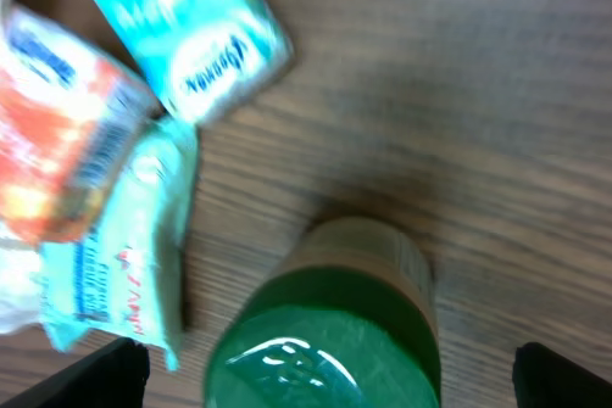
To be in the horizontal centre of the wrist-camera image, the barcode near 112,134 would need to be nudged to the right.
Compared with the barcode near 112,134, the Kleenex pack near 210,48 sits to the right in the photo.
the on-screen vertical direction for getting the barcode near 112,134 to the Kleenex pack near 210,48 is up
